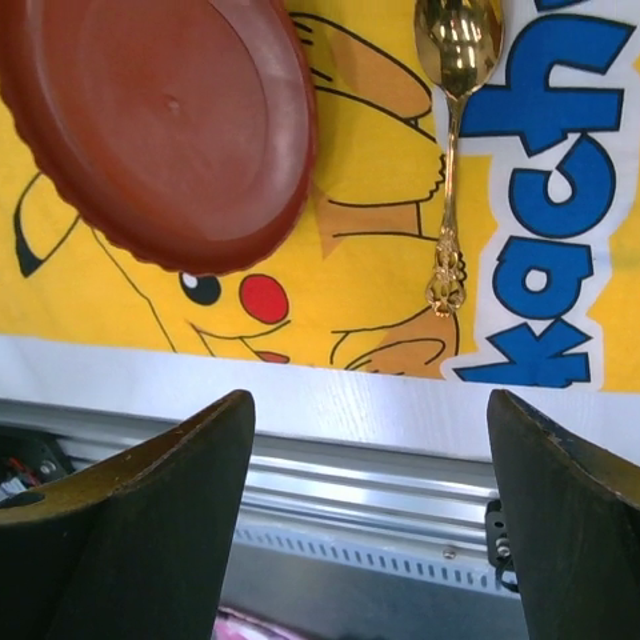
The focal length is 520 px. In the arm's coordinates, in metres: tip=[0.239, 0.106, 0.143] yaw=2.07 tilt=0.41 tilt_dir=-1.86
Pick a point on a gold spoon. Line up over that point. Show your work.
Gold spoon: pixel (458, 32)
Going straight down, the gripper lands at: (450, 228)
Gap right in the image ~ -0.003 m
Gap up in the image ~ 0.082 m
Image right, in the arm's axes = (cos(yaw), sin(yaw)) = (cos(2.07), sin(2.07)) = (-0.479, 0.878)
Image up, in the arm's axes = (-sin(yaw), cos(yaw)) = (-0.878, -0.479)
Move = gap right * image right + gap up * image up = -0.003 * (-0.479, 0.878) + 0.082 * (-0.878, -0.479) = (-0.071, -0.042) m
Goal = tip + move = (0.239, 0.106) + (-0.071, -0.042) = (0.168, 0.064) m
Length of the move = sqrt((-0.071)**2 + (-0.042)**2) = 0.082 m
Lined up before the move (within 0.02 m)? 0.082 >= 0.02, so no
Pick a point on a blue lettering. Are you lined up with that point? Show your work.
Blue lettering: pixel (538, 359)
Going straight down, the gripper lands at: (450, 228)
Gap right in the image ~ 0.052 m
Gap up in the image ~ -0.072 m
Image right, in the arm's axes = (cos(yaw), sin(yaw)) = (cos(2.07), sin(2.07)) = (-0.479, 0.878)
Image up, in the arm's axes = (-sin(yaw), cos(yaw)) = (-0.878, -0.479)
Move = gap right * image right + gap up * image up = 0.052 * (-0.479, 0.878) + (-0.072) * (-0.878, -0.479) = (0.038, 0.080) m
Goal = tip + move = (0.239, 0.106) + (0.038, 0.080) = (0.277, 0.186) m
Length of the move = sqrt(0.038**2 + 0.080**2) = 0.089 m
Lined up (within 0.02 m)? 0.089 >= 0.02, so no
